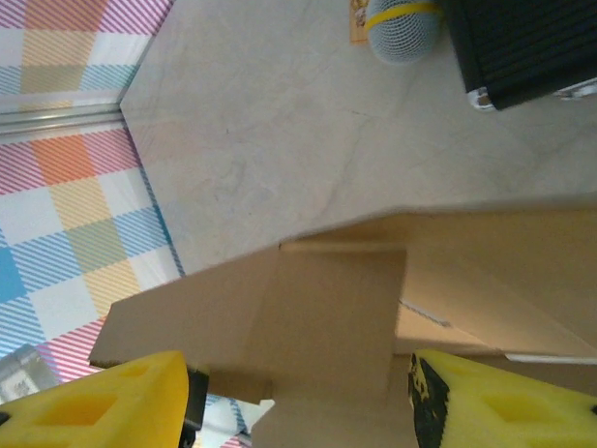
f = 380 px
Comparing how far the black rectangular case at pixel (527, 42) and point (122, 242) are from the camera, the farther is point (122, 242).
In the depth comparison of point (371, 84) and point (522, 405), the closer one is point (522, 405).
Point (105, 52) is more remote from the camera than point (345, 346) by 48 centimetres.
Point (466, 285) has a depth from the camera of 11 centimetres.
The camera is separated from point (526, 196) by 27 centimetres.
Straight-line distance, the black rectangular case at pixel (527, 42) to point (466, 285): 15 centimetres.
